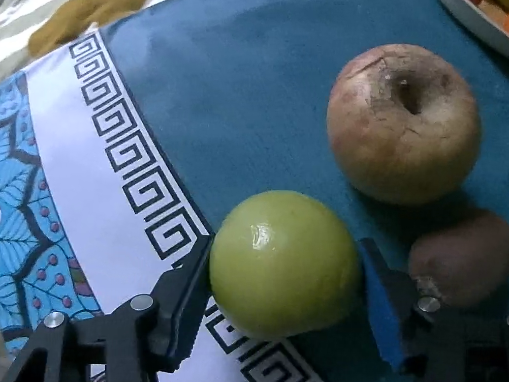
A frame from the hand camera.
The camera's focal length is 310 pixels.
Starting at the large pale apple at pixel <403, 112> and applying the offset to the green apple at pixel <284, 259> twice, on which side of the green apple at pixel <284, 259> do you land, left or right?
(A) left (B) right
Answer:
A
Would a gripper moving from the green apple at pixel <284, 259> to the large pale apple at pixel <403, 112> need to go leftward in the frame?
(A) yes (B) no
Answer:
B
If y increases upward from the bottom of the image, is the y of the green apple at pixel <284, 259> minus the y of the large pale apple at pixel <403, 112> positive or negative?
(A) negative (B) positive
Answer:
A
